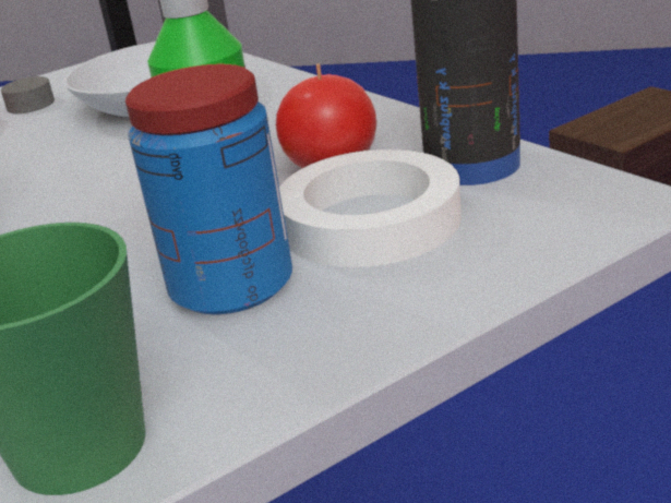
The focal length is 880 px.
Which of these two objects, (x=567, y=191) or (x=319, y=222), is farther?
(x=567, y=191)

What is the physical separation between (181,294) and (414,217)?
0.436 ft

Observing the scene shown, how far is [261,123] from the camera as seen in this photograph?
0.435 meters

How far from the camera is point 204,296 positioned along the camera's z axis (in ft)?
1.493

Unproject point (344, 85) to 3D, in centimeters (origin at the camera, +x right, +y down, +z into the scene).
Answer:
(0.6, -11.0, 58.5)

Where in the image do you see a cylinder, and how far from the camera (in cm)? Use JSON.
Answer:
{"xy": [27, 95], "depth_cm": 82.2}

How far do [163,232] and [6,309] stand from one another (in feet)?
0.310

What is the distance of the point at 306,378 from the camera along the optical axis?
40.9 centimetres

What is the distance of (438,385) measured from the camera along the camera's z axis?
16.53 inches

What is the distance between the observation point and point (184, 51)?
55.9 centimetres

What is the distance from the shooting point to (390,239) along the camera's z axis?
1.593 ft

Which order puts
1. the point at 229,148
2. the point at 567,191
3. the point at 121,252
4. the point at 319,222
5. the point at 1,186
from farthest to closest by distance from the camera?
1. the point at 1,186
2. the point at 567,191
3. the point at 319,222
4. the point at 229,148
5. the point at 121,252

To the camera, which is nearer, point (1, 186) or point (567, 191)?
point (567, 191)

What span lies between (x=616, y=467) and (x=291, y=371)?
52.07 inches

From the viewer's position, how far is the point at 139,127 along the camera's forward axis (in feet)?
1.389

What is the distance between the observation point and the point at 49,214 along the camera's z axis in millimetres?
612

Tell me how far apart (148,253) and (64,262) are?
159mm

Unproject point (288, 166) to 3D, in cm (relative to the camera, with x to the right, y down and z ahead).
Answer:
(-3.4, -6.1, 63.3)
